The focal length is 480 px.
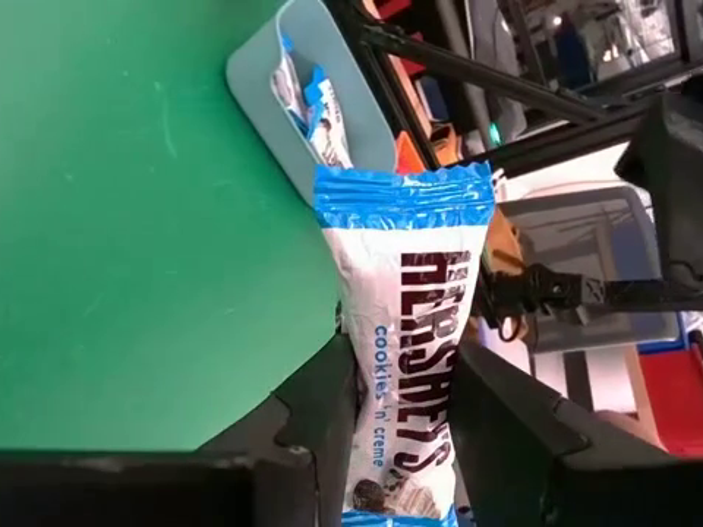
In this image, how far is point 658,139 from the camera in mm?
161

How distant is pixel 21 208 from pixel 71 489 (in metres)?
0.21

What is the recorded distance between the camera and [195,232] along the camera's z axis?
11.05 inches

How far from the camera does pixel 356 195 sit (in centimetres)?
8.7

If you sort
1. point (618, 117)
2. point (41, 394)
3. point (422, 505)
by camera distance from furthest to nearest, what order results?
point (618, 117) > point (41, 394) > point (422, 505)

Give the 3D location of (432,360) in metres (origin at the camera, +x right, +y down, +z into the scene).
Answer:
(0.016, 0.019, 0.095)

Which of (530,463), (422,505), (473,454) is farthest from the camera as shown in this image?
(422,505)

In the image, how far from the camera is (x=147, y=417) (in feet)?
0.75

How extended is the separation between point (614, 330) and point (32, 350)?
1.17 meters

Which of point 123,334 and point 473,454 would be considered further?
point 123,334

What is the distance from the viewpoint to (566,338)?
114.1cm

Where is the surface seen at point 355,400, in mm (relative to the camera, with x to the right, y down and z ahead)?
(1, 25, 86)

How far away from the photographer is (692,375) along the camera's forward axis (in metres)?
1.68

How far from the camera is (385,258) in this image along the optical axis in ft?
0.28

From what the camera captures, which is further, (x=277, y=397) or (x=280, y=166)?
(x=280, y=166)

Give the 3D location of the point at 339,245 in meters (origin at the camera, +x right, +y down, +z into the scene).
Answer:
(-0.002, -0.003, 0.088)

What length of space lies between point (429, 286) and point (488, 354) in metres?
0.02

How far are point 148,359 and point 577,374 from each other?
2.80 metres

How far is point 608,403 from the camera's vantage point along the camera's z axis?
246.7cm

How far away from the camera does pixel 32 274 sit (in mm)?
197

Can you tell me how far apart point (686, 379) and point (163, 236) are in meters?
1.97

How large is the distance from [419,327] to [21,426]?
175 mm

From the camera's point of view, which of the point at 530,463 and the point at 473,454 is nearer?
the point at 530,463
